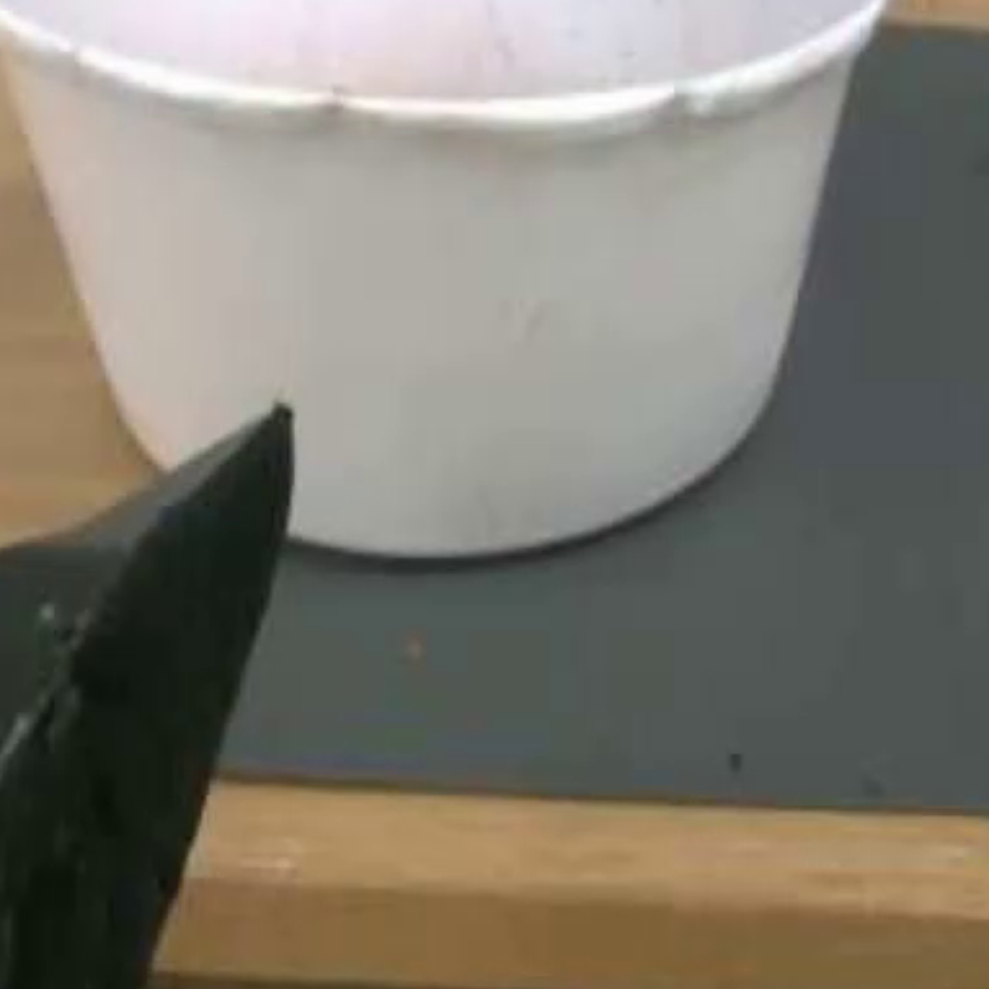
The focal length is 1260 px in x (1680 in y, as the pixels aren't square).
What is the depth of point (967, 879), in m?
0.26
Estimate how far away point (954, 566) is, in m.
0.32
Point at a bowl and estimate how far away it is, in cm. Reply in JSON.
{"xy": [414, 153], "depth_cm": 24.1}
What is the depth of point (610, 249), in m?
0.26
